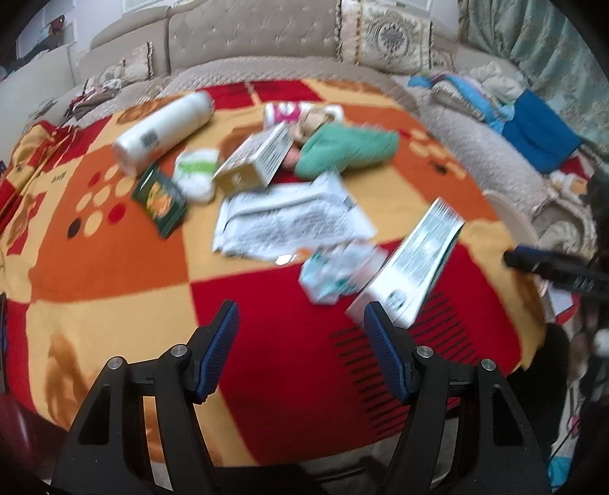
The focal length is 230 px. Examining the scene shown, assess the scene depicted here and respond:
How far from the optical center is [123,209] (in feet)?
0.71

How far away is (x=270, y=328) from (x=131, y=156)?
0.25m

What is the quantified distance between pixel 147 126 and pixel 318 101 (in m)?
0.31

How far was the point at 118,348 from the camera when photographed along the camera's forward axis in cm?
13.5

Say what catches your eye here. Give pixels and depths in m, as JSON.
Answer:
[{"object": "green-and-white milk carton", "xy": [411, 263], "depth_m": 0.139}, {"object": "dark green packet", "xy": [160, 200], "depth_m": 0.195}, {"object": "white bottle", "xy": [164, 130], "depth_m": 0.239}, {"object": "green fluffy cloth", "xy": [346, 150], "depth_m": 0.219}, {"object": "printed white wrapper", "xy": [289, 225], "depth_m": 0.189}, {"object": "small box", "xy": [255, 160], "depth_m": 0.183}]

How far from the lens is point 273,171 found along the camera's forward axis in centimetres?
20.6

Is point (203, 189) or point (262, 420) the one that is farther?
point (203, 189)

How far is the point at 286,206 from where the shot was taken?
19.0cm

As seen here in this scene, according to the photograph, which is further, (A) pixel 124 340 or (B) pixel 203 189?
(B) pixel 203 189

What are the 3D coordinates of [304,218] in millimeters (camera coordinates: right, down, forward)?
(2, -24, 186)

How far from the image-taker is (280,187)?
222 mm

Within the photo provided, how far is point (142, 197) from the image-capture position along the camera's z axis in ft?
0.67

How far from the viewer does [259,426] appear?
4.75 inches

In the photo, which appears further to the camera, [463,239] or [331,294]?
[463,239]

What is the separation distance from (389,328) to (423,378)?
3.2cm

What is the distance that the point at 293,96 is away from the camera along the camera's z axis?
39.9 cm

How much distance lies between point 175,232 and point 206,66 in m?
1.32

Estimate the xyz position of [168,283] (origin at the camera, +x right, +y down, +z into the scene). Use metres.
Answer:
(-0.112, 0.029, 0.174)
